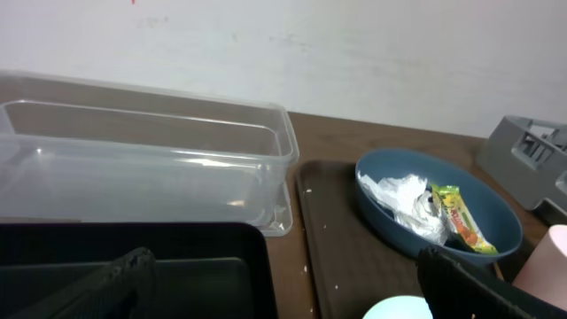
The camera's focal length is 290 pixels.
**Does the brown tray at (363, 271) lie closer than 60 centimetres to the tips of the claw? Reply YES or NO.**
YES.

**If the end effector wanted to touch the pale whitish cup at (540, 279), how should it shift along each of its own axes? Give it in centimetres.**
Move the gripper 23.8 centimetres right, 14.4 centimetres down and 12.0 centimetres forward.

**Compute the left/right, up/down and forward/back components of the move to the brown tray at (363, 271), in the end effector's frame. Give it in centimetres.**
The TCP reaches the brown tray at (363, 271) after a tool-frame translation of 8.2 centimetres right, 16.4 centimetres down and 14.7 centimetres forward.

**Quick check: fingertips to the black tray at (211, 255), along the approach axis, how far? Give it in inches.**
5.5 inches along the approach axis.

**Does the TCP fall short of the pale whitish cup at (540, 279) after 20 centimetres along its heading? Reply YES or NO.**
NO.

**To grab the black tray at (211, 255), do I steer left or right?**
Left, no doubt.

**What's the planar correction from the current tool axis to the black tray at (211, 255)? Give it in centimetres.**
The alignment correction needed for the black tray at (211, 255) in the end effector's frame is 7.1 centimetres left and 13.4 centimetres down.

